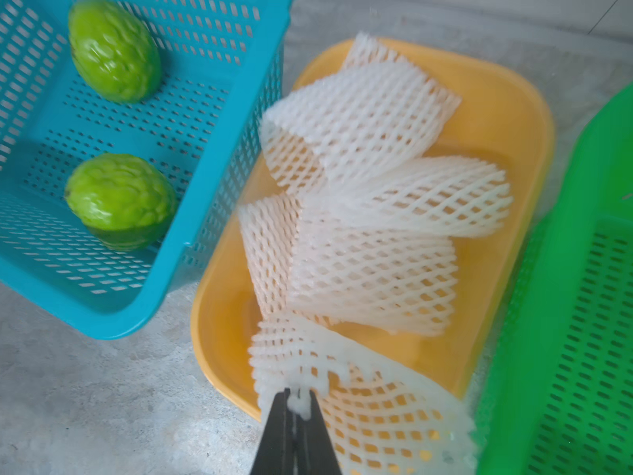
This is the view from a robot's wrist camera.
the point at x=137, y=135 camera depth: 28.6cm.
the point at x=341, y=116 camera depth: 15.0cm.
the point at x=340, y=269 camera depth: 17.1cm.
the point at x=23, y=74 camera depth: 28.3cm.
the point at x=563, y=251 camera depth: 12.4cm.
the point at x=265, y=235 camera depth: 17.9cm.
